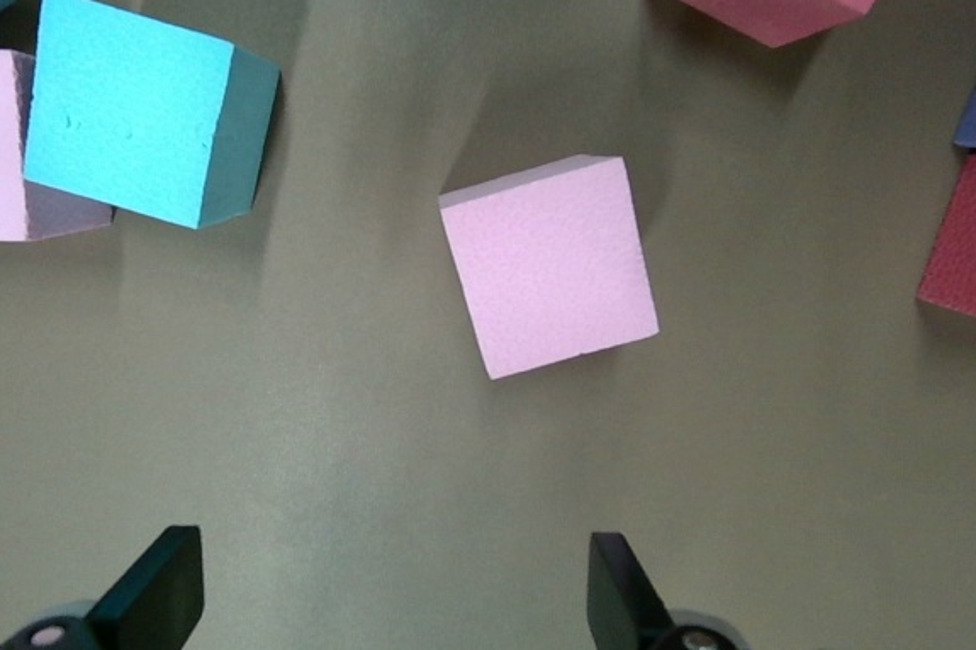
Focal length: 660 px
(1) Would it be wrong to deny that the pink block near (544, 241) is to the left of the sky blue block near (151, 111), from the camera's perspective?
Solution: no
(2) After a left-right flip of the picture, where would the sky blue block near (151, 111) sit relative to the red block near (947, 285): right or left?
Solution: right
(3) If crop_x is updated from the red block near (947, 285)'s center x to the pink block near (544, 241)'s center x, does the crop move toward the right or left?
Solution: left
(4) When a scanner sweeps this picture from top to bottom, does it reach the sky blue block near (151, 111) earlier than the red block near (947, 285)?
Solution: yes
